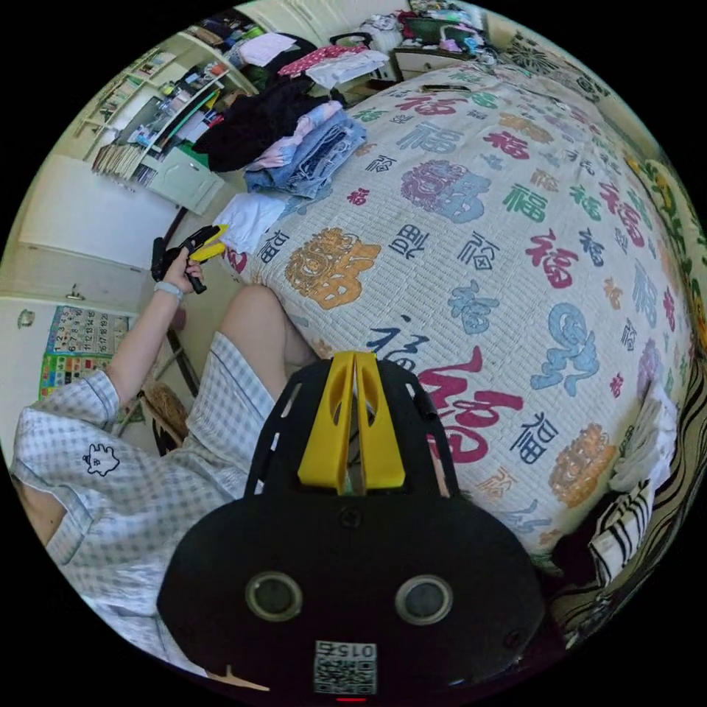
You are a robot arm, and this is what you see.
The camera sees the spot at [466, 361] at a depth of 278 millimeters.
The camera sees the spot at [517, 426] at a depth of 248 millimeters.
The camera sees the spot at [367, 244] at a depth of 329 millimeters.
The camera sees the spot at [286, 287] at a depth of 368 millimeters.
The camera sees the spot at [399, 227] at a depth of 312 millimeters.
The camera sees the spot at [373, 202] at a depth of 328 millimeters.
